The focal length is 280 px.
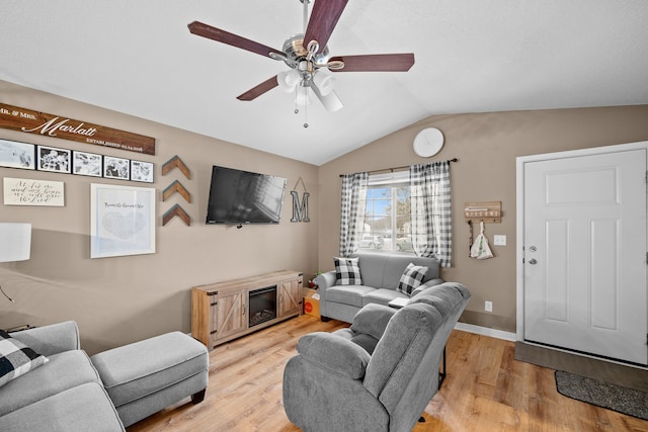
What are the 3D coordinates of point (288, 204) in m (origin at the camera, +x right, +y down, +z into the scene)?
(-0.58, -0.18, 4.58)

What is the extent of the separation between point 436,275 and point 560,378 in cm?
148

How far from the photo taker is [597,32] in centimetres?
180

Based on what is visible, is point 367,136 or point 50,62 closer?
point 50,62

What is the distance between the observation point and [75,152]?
249 centimetres

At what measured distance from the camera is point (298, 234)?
15.6 ft

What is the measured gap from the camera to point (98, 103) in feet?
8.50

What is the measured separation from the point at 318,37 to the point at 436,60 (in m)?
1.50

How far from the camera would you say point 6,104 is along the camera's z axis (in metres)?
2.17

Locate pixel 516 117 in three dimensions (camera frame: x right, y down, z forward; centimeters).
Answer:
(228, -116, 335)

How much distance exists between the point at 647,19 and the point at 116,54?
3442 mm

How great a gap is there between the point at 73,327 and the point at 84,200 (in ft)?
3.56

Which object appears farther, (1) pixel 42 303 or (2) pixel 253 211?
(2) pixel 253 211

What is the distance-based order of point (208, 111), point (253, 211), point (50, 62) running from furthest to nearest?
point (253, 211) > point (208, 111) > point (50, 62)

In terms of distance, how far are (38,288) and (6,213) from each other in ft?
2.07

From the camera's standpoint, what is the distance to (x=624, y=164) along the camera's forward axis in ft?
9.11

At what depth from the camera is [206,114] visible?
305 centimetres

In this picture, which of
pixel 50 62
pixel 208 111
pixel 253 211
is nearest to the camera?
pixel 50 62

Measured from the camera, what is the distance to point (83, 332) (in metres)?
2.52

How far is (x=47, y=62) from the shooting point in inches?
81.7

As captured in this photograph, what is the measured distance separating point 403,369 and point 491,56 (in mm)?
2391

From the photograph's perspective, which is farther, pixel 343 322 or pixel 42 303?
pixel 343 322

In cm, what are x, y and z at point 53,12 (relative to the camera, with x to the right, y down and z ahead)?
(-165, -124, 173)
